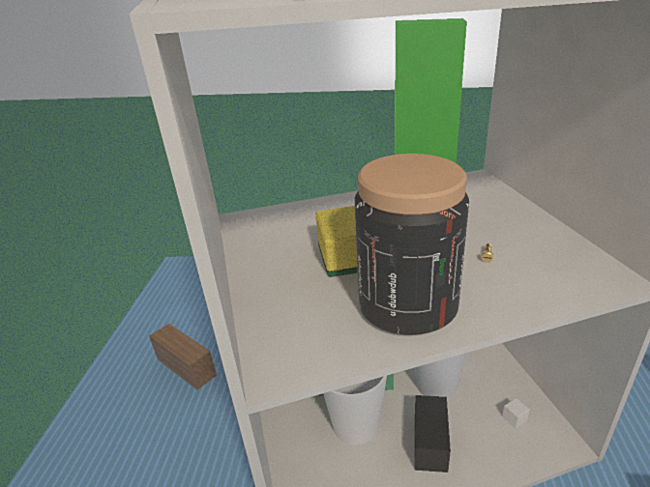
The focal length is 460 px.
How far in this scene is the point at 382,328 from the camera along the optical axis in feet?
1.16

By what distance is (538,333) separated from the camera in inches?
22.22

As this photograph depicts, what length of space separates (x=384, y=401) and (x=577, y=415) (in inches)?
9.04

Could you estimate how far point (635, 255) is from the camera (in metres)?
0.40

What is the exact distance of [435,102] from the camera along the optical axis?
7.824ft

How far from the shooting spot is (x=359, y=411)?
49.8cm

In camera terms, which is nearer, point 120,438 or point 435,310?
point 435,310

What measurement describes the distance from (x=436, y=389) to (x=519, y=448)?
113 millimetres

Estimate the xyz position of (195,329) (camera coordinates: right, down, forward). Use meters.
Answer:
(-0.203, 0.136, 0.755)

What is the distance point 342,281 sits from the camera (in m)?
0.42

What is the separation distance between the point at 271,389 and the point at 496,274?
22.5cm

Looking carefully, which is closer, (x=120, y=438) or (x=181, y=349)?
(x=120, y=438)

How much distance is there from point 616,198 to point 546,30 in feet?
0.61

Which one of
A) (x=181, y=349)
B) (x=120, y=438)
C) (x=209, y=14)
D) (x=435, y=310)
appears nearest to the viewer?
(x=209, y=14)

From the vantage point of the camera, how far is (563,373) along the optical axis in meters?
0.53

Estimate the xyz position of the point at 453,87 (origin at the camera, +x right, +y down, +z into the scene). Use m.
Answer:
(0.660, -0.802, 2.335)

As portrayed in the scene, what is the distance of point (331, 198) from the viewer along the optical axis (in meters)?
0.57
